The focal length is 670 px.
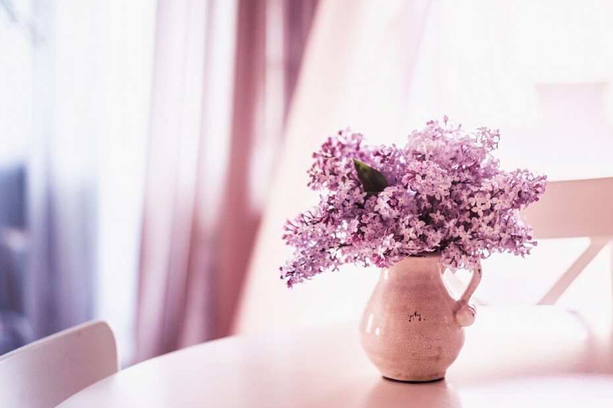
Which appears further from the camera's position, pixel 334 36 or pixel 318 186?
pixel 334 36

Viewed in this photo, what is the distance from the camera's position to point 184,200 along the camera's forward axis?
9.12ft

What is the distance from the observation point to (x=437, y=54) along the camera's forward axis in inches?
105

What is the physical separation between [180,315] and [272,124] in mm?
888

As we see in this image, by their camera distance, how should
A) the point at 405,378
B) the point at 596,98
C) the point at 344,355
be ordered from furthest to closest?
the point at 596,98 > the point at 344,355 > the point at 405,378

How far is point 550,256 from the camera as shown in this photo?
2544 mm

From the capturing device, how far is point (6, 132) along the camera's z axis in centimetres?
246

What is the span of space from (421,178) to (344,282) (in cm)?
200

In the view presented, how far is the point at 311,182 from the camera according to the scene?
90 cm

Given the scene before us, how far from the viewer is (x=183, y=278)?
2751 millimetres

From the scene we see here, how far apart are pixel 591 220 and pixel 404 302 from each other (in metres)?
1.03

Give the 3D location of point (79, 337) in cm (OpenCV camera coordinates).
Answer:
(-37, 22, 108)

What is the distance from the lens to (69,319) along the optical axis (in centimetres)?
256

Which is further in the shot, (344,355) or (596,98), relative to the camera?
(596,98)

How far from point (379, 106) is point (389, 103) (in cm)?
5

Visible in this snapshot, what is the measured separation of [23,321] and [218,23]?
141cm

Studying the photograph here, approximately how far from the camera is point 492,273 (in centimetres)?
262

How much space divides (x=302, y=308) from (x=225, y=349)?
1684mm

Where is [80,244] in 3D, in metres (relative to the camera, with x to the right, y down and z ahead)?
(-0.88, 0.16, 2.59)

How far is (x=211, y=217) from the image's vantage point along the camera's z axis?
280 centimetres

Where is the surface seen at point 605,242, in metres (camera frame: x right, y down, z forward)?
(0.75, 0.10, 1.70)

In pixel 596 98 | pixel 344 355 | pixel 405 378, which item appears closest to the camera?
pixel 405 378

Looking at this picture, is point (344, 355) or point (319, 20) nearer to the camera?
point (344, 355)
